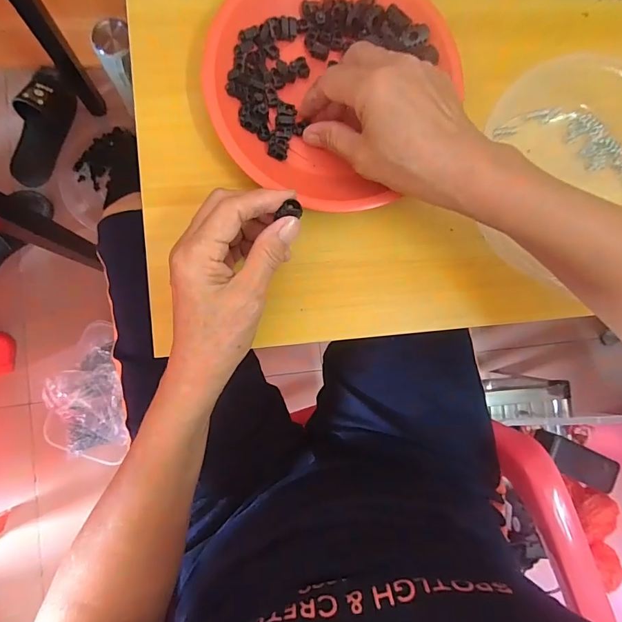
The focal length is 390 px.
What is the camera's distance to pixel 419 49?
1.040 feet

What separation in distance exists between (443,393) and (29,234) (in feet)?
1.753

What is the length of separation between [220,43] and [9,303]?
0.728m

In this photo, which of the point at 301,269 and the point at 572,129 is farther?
the point at 572,129

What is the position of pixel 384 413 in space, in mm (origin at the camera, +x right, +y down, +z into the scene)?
(80, 114, 449)

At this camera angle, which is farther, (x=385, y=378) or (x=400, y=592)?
(x=385, y=378)

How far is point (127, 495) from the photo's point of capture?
0.865 feet

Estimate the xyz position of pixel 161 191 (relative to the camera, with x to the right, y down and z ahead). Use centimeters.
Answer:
(-11.9, -9.5, 30.4)

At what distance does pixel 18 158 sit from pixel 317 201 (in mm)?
753

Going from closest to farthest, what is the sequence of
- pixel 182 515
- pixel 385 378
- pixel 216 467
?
1. pixel 182 515
2. pixel 216 467
3. pixel 385 378

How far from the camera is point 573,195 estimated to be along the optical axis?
243mm

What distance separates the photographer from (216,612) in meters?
0.331

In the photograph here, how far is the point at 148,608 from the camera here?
28.3 centimetres

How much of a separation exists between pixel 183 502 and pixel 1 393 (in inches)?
25.38

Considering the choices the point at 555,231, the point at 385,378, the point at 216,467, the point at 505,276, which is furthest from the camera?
the point at 385,378

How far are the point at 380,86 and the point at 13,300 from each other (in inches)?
32.28

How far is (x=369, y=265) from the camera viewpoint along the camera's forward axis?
33.3 cm

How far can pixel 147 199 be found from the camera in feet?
0.986

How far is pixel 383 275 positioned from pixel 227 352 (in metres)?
0.152

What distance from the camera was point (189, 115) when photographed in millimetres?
308

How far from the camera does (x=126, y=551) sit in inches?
10.29

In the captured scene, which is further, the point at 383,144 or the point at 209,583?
the point at 209,583

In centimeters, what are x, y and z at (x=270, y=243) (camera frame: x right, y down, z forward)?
(-2.7, -4.4, 25.4)
